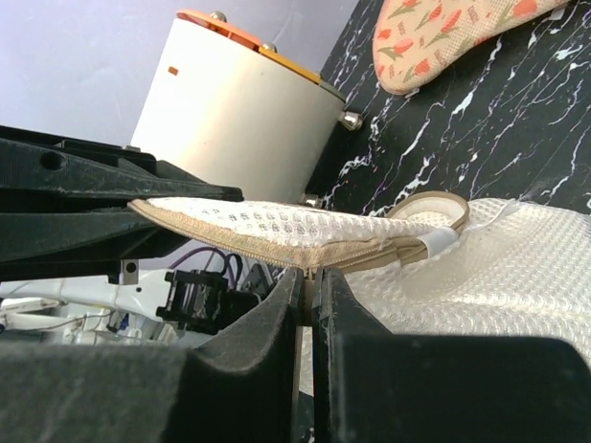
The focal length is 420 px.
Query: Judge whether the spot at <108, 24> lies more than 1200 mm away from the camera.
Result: No
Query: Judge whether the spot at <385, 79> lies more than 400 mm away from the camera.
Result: Yes
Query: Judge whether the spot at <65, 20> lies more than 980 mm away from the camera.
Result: No
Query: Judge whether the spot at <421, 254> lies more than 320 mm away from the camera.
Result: No
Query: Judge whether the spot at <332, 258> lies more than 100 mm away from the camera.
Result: Yes
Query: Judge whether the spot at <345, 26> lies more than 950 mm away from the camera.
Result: No
